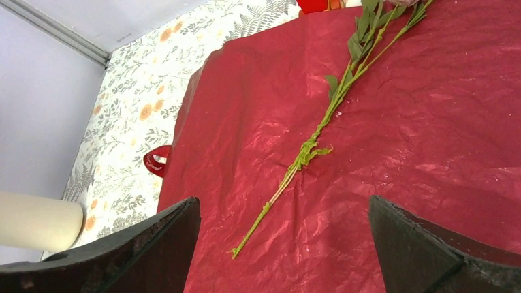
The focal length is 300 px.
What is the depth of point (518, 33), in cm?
28.0
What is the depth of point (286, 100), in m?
0.393
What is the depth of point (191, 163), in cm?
45.8
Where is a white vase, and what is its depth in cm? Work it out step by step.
Pixel: (37, 221)
Edges: (32, 248), (39, 197)
Apparent size = sqrt((39 - 32)^2 + (248 - 197)^2) = 51 px
True size ≈ 9.4 cm
Distance from the camera = focal length * true size / apparent size = 300 * 9.4 / 51 = 55.3 cm
